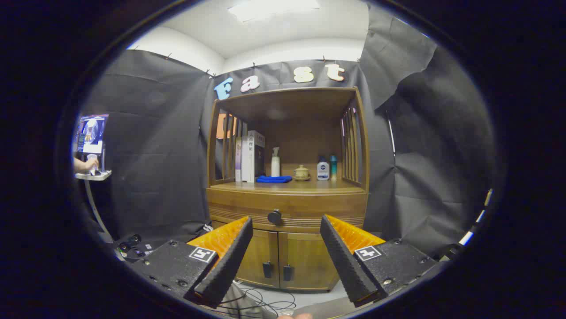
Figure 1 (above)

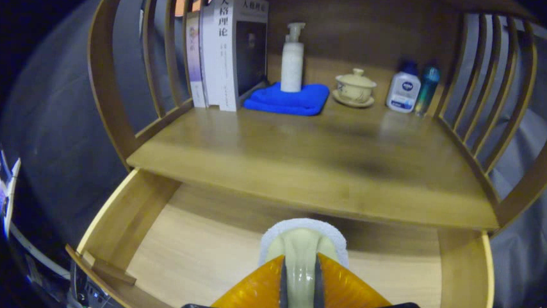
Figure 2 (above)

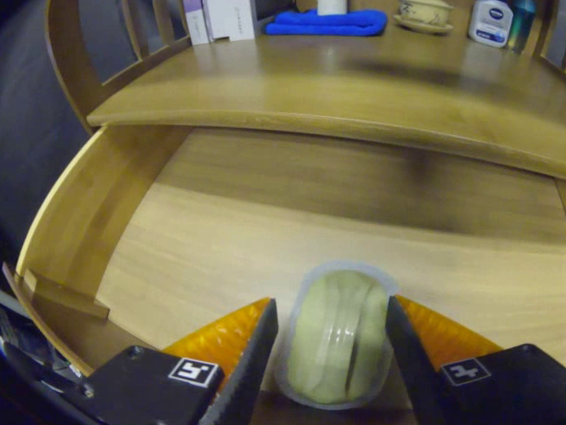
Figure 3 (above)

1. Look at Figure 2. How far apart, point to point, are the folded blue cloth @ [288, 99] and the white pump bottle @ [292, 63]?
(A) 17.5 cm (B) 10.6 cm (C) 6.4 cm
B
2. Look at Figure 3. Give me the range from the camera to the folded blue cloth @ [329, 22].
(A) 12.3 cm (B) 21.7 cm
B
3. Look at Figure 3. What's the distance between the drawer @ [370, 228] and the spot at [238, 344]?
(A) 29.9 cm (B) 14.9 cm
B
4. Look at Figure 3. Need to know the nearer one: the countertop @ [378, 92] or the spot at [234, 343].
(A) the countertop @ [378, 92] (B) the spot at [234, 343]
B
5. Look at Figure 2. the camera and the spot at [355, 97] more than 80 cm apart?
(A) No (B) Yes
A
